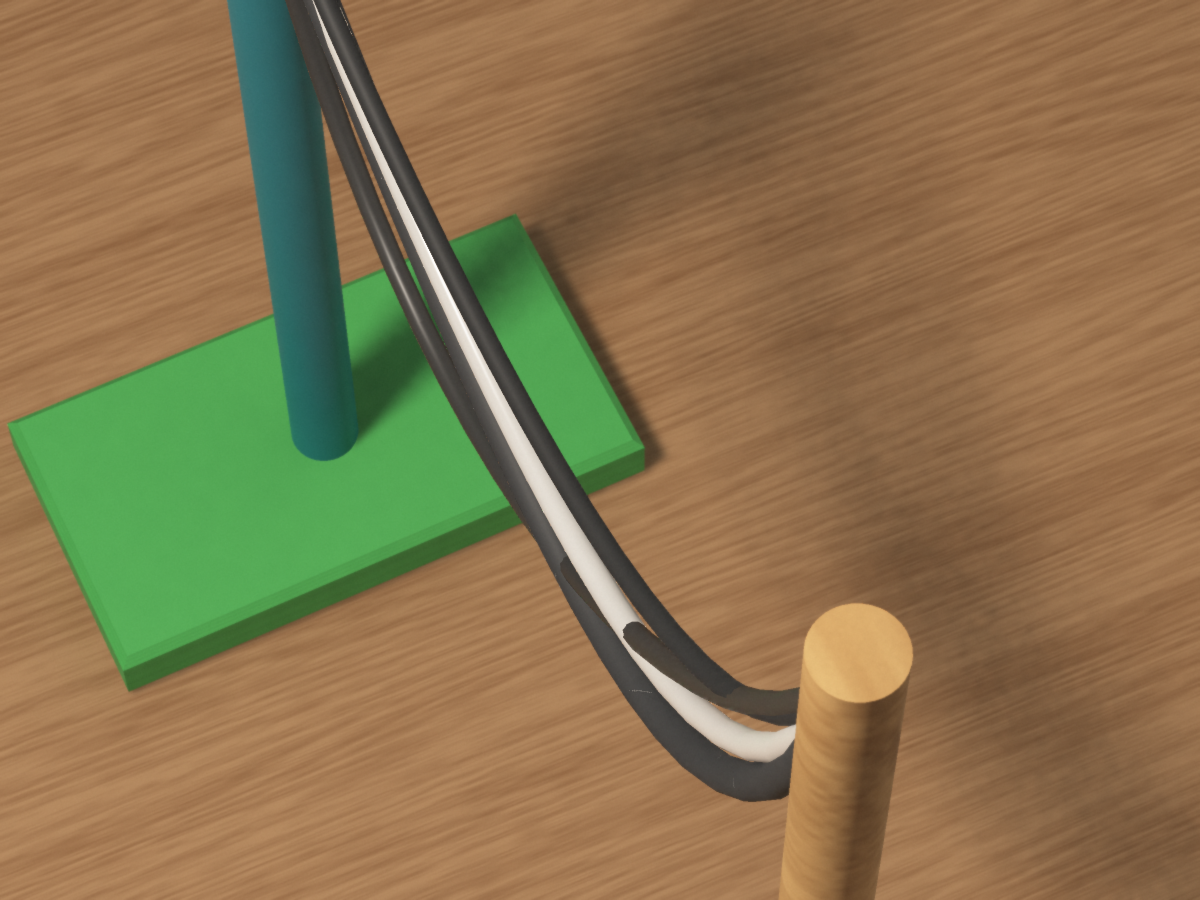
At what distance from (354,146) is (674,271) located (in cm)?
21.4

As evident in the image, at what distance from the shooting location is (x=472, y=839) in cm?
87.3

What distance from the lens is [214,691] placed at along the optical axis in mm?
889

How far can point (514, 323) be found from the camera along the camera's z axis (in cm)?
91.5

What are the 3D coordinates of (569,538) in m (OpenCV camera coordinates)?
(-0.005, 0.015, 0.681)

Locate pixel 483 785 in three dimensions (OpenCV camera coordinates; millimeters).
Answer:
(-25, 72, 879)

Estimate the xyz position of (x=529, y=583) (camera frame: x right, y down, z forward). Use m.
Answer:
(-0.016, 0.030, 0.901)

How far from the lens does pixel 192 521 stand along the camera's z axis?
0.892m

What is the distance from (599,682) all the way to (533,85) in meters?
0.155

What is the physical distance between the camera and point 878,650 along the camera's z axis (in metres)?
0.533

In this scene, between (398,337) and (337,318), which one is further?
(398,337)

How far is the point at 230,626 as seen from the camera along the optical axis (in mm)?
883

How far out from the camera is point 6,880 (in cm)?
86.9

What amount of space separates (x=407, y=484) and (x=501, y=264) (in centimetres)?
5.9

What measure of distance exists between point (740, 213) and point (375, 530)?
0.122 meters

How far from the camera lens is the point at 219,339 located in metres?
0.913

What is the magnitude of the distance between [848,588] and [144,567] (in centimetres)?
15.5

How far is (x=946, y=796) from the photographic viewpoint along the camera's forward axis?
2.879 ft

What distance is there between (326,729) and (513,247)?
0.395 ft
